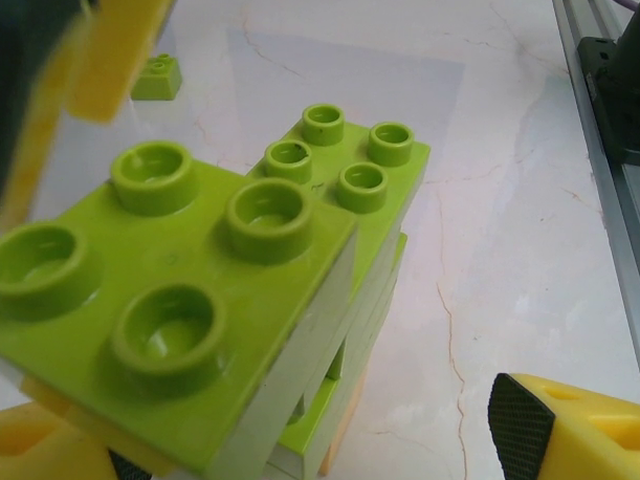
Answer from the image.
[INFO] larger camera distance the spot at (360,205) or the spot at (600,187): the spot at (600,187)
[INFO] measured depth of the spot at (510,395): 3 in
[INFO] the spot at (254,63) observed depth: 14 in
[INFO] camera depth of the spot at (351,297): 3 in
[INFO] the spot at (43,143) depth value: 3 in
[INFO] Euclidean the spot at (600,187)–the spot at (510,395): 9 in
